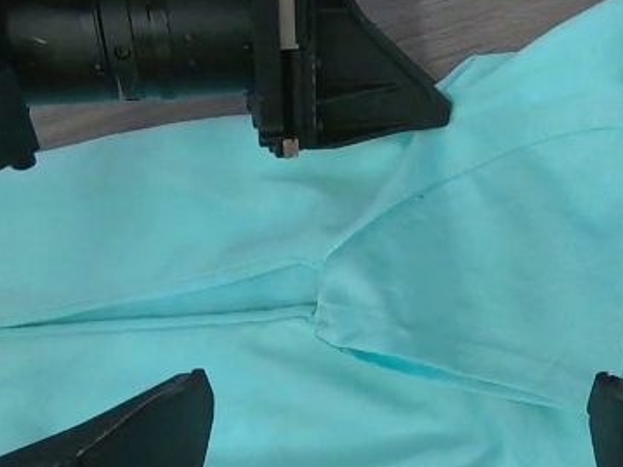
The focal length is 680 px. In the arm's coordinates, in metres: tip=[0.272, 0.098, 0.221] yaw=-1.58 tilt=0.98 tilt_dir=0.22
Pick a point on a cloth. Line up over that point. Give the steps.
Cloth: pixel (403, 308)
Going straight down, the gripper lands at: (529, 377)
Gap right in the picture ≈ -0.064 m
Gap up in the picture ≈ 0.034 m
Picture right, in the arm's axes = (cos(yaw), sin(yaw)) = (cos(-1.58), sin(-1.58)) = (-0.009, -1.000)
Picture up, in the arm's axes = (-sin(yaw), cos(yaw)) = (1.000, -0.009)
Move = gap right × picture right + gap up × picture up = -0.064 × (-0.009, -1.000) + 0.034 × (1.000, -0.009) = (0.035, 0.064) m
Goal = tip + move = (0.272, 0.098) + (0.035, 0.064) = (0.307, 0.162) m
Length of the move = √(0.035² + 0.064²) = 0.073 m
Lined up already (within 0.02 m)? 0.073 ≥ 0.02, so no
